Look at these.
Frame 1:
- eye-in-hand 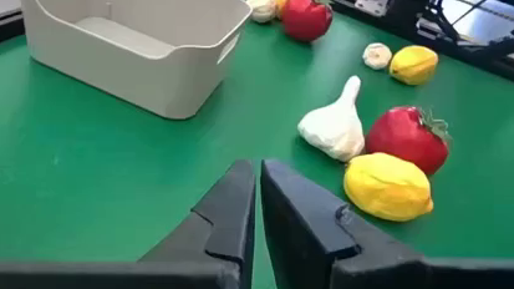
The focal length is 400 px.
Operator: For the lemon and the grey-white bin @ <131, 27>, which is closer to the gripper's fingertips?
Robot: the lemon
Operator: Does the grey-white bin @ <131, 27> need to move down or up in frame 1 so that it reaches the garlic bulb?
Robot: down
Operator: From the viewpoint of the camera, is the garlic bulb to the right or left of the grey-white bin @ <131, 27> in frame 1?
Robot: right
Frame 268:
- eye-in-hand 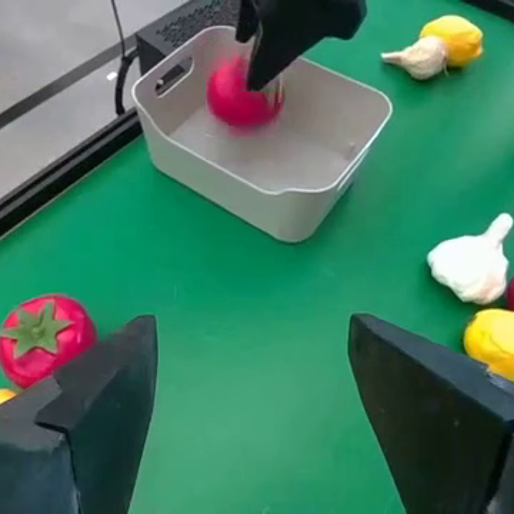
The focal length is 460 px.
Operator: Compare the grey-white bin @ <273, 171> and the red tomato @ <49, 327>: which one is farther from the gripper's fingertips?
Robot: the grey-white bin
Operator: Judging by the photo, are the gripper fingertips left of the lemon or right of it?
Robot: left
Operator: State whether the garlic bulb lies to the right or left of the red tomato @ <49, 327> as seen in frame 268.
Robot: right
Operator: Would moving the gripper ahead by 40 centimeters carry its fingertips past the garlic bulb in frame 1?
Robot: yes
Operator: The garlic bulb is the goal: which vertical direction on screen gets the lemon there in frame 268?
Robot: up
